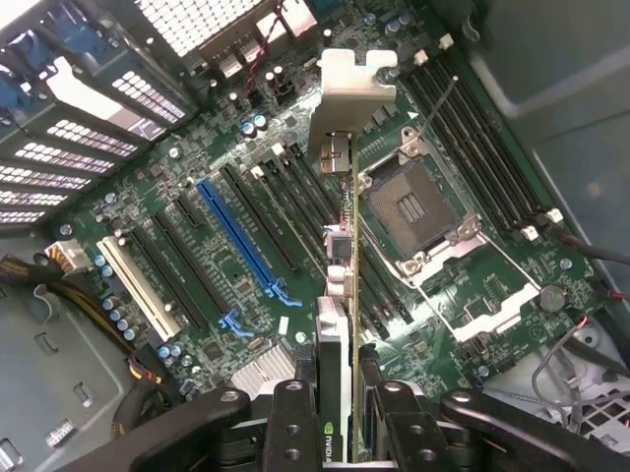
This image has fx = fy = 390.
What's the range from the camera to the point at (196, 161)?

Close to 28.3 cm.

Which is nearer to us in this shot, the point at (524, 95) or the point at (128, 53)?

Should be the point at (128, 53).

what is distance of the point at (242, 151) to the camera

The camera is 28.2 cm from the point at (242, 151).

Please tell me the depth of the point at (215, 52) as seen from the camera.

It's roughly 25.7 cm from the lens.

How far from the camera would you say the point at (176, 157) is?

28.2 cm from the camera.

please estimate depth for the point at (378, 215)

28.2 cm from the camera.

Not the pixel distance, the real one: how far is the point at (242, 151) from the point at (128, 53)?

~11.4 cm

Kindly provide the distance between the point at (524, 95) and the point at (176, 157).

Just about 24.2 cm.

